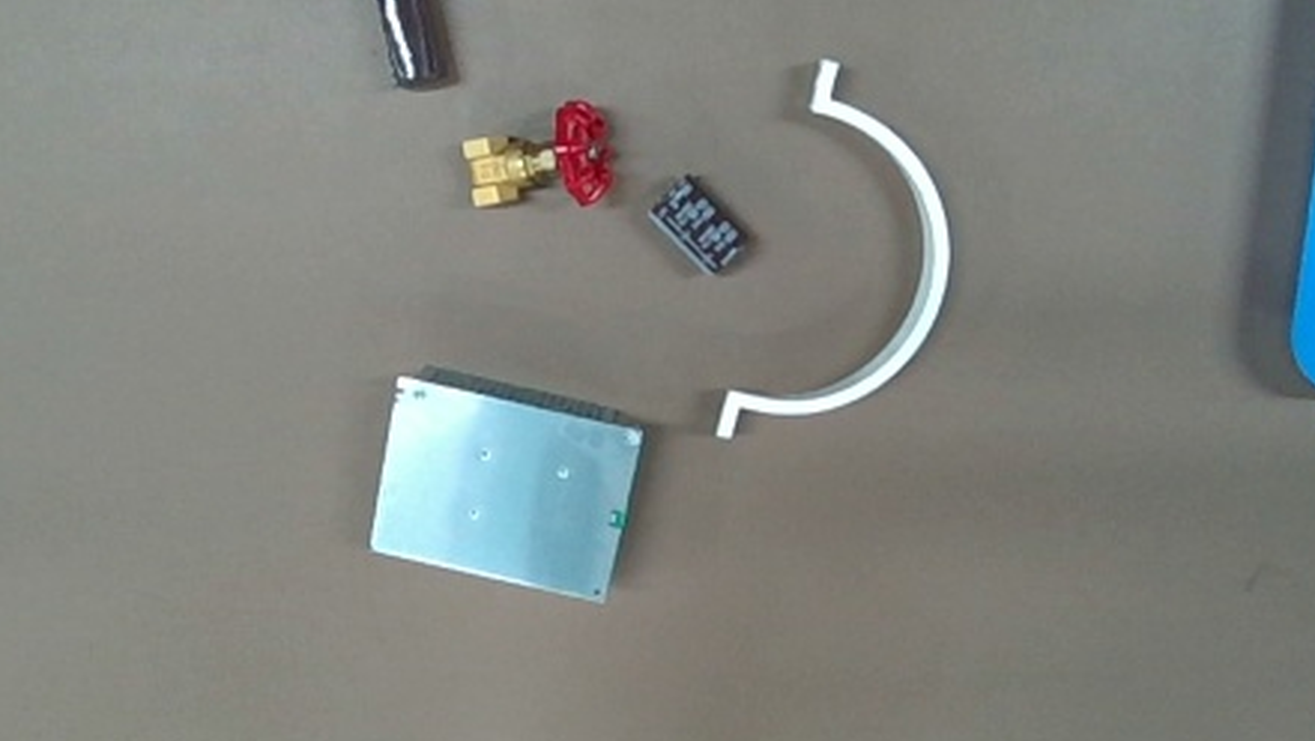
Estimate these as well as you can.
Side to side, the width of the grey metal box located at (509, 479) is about 13cm.
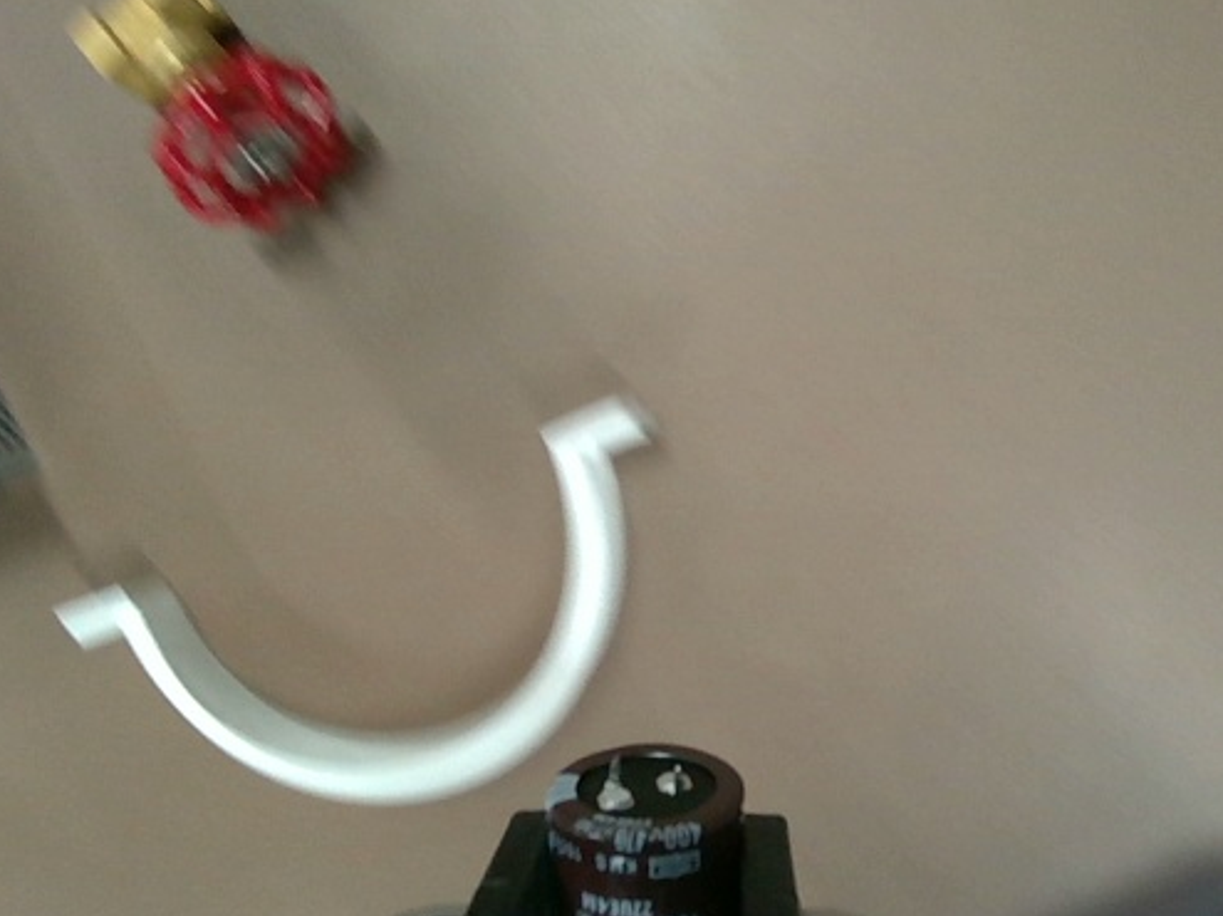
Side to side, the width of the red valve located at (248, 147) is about 5cm.
